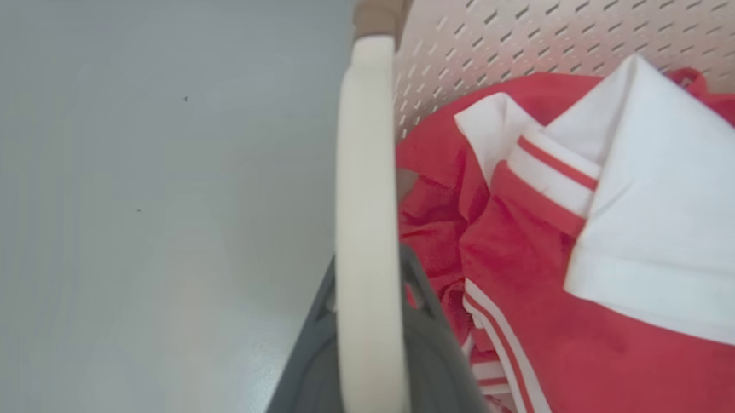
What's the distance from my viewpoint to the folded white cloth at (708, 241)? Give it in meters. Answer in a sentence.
The camera sees the folded white cloth at (708, 241) at a depth of 0.129 metres.

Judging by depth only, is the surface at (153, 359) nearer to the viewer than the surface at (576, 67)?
No.

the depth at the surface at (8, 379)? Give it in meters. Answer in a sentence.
The z-distance from the camera to the surface at (8, 379) is 0.223 metres.

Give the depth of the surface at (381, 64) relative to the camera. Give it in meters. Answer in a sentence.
Measured from the camera, the surface at (381, 64) is 0.077 metres away.

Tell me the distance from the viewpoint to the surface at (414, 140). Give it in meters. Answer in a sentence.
The range from the camera to the surface at (414, 140) is 0.189 metres.

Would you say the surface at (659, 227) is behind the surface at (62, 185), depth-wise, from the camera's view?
No.

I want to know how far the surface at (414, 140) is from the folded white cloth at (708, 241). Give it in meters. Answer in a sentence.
The actual distance between the surface at (414, 140) and the folded white cloth at (708, 241) is close to 0.114 metres.

